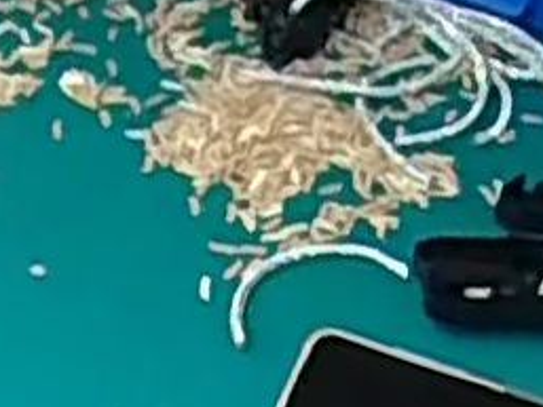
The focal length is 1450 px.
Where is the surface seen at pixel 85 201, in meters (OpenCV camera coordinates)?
(-0.101, -0.001, 0.787)

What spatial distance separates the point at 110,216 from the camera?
0.779m

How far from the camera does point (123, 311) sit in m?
0.727

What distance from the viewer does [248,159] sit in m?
0.824

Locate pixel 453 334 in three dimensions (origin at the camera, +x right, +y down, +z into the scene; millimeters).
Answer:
(90, 65, 725)

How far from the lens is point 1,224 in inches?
30.47

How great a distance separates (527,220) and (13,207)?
27.8cm

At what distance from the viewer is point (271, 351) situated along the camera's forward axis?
0.720 m

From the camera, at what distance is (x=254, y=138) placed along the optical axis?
82.5cm

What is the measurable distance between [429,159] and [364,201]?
0.168ft

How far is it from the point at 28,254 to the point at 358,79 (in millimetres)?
246

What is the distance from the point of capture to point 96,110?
855mm

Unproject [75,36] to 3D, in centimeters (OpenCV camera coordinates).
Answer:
(-12.2, -10.4, 89.9)

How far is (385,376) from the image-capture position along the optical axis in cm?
70.4

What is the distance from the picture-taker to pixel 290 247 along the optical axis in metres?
0.778
